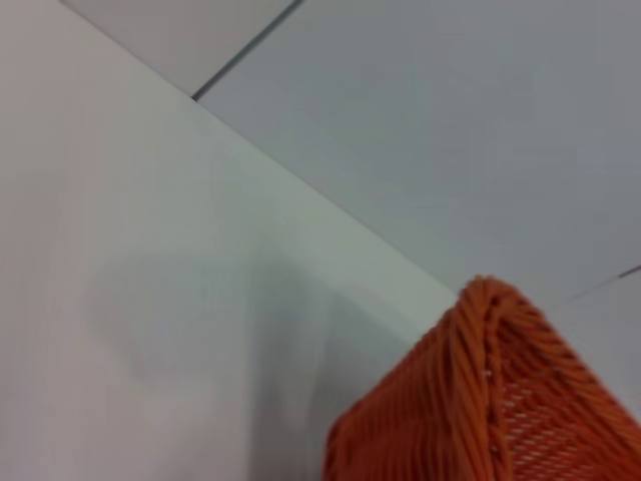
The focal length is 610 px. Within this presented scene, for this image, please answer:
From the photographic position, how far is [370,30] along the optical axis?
33.5 centimetres

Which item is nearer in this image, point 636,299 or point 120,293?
point 120,293

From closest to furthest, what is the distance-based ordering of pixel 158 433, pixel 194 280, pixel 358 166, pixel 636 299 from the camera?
pixel 158 433, pixel 194 280, pixel 358 166, pixel 636 299

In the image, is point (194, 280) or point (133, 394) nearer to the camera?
point (133, 394)

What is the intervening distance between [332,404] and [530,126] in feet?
0.720

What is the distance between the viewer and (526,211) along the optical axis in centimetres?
46.4

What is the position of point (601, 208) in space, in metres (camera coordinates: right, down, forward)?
(0.217, -0.026, 0.466)

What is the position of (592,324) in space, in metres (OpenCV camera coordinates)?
(0.272, 0.079, 0.601)

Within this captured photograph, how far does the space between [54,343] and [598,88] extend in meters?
0.335

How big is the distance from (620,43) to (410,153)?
0.136m

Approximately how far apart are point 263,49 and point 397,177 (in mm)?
137

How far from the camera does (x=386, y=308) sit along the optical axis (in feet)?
1.397

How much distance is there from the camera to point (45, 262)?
22.4 centimetres

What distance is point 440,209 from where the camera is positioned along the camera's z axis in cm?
45.7

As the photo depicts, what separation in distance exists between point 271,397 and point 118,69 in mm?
186

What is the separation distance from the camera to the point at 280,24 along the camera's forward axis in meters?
0.329

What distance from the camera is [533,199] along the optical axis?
17.83 inches

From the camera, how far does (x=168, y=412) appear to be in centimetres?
23.3

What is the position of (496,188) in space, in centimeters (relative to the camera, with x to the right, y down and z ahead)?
(13.1, -3.9, 44.1)

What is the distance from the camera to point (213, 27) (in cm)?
32.8

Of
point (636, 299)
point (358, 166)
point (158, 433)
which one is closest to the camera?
point (158, 433)

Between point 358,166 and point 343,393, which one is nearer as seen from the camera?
point 343,393

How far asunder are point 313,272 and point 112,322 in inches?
6.28
